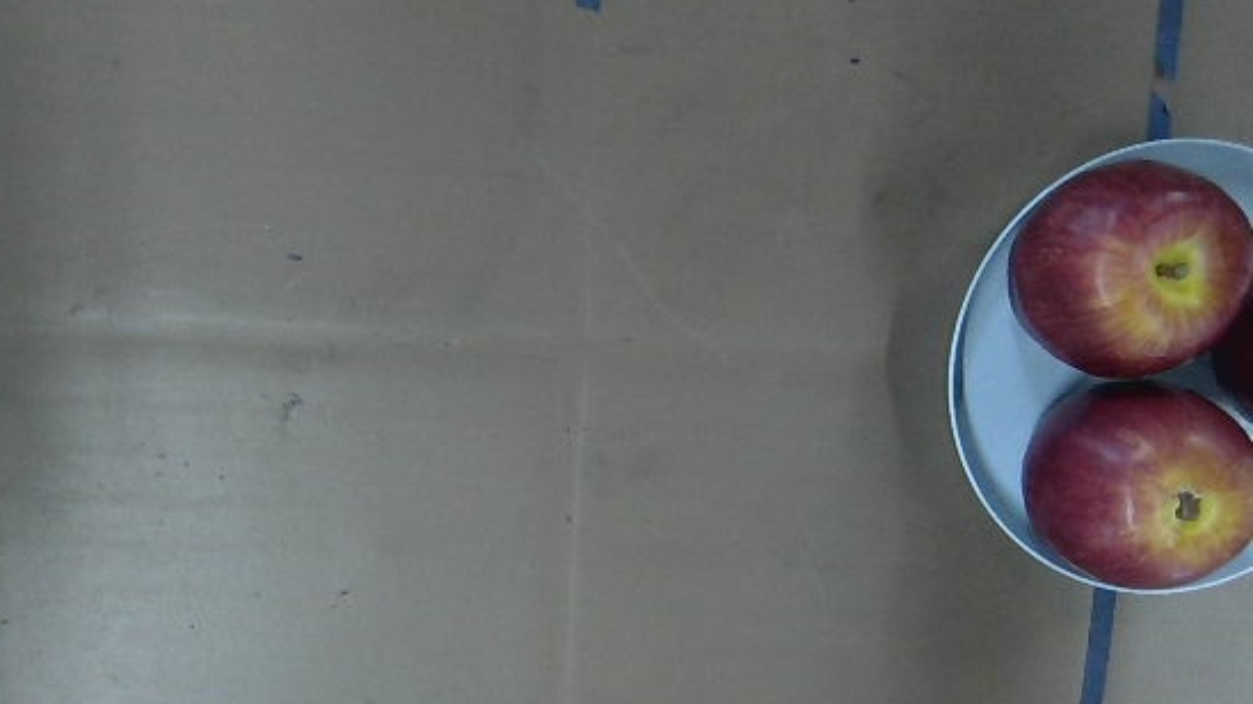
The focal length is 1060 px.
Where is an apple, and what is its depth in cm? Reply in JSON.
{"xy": [1132, 257], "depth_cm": 36.6}
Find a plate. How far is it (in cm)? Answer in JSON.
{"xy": [1007, 378], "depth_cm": 43.4}
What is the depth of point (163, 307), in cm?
43.0
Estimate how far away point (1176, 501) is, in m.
0.382
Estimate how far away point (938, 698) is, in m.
0.460
